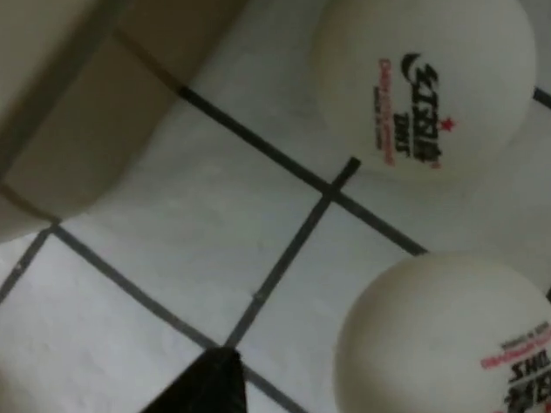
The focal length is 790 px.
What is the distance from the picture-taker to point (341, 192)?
0.156m

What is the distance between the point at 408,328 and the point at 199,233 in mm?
61

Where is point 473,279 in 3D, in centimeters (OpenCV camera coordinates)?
(3.0, 1.1, 11.9)

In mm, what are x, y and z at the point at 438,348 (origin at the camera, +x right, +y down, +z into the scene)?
(24, 21, 113)

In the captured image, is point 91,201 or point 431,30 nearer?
point 431,30

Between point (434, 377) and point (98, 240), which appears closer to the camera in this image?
point (434, 377)

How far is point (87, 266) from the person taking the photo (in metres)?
0.172

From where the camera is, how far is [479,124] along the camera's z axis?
120mm

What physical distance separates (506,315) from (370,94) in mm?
40

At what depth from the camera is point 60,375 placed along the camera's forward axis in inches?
6.69

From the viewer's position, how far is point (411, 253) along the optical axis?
0.495 feet

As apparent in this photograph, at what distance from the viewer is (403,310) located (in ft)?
0.390

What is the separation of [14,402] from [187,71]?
76 millimetres

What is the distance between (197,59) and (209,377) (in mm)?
76

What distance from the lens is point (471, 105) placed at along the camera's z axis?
0.118m

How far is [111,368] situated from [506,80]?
3.86 inches

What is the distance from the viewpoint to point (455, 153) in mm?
123

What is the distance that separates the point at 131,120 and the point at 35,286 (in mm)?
47

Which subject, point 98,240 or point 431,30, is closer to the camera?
point 431,30

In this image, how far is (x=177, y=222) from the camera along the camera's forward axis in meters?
0.167

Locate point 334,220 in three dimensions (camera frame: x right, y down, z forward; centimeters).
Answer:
(1.2, 0.3, 15.6)
